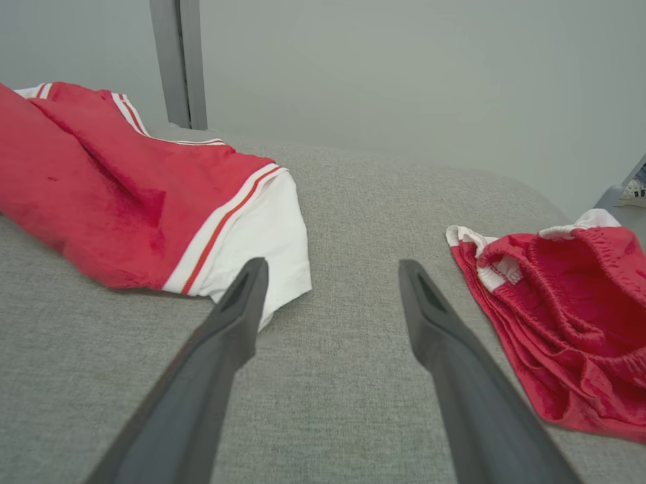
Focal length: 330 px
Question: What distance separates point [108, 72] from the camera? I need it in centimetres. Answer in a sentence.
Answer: Point [108, 72] appears at a camera distance of 57.8 centimetres.

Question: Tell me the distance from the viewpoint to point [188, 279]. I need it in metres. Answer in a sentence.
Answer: Point [188, 279] sits 0.184 metres from the camera.

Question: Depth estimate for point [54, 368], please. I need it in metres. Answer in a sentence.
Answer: The estimated depth of point [54, 368] from the camera is 0.149 metres.

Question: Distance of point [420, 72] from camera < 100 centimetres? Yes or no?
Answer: yes

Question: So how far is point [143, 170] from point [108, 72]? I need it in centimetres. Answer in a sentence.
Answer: Measured point to point, point [143, 170] and point [108, 72] are 50.3 centimetres apart.

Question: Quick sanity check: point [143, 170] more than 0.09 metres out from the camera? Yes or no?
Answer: yes

